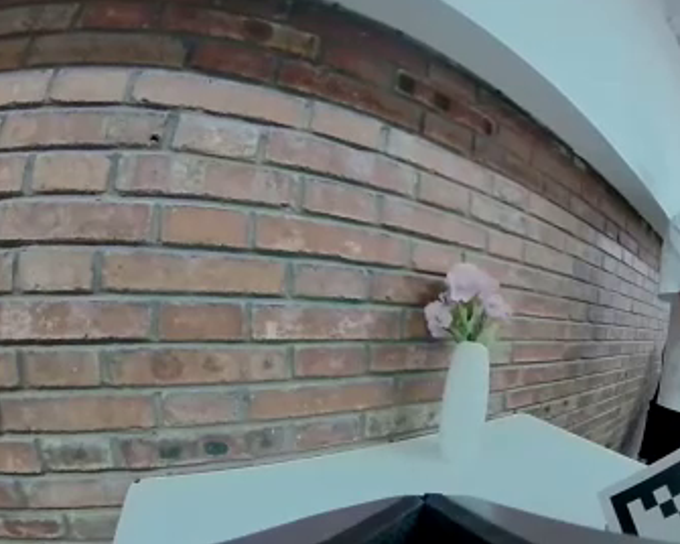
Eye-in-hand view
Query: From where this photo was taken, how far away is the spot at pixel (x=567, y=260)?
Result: About 66.4 centimetres
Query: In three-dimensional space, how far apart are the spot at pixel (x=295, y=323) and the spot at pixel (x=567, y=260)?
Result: About 69.3 centimetres
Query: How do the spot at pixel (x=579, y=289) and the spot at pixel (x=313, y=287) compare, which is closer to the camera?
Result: The spot at pixel (x=313, y=287)
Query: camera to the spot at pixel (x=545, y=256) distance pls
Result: About 62.7 centimetres
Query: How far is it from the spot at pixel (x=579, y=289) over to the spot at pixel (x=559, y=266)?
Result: About 13.6 centimetres
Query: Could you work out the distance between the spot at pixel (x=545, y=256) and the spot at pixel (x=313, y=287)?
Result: About 54.8 centimetres
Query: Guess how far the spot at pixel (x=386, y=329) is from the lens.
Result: About 47.9 centimetres
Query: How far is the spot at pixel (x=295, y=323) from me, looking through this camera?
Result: About 43.1 centimetres
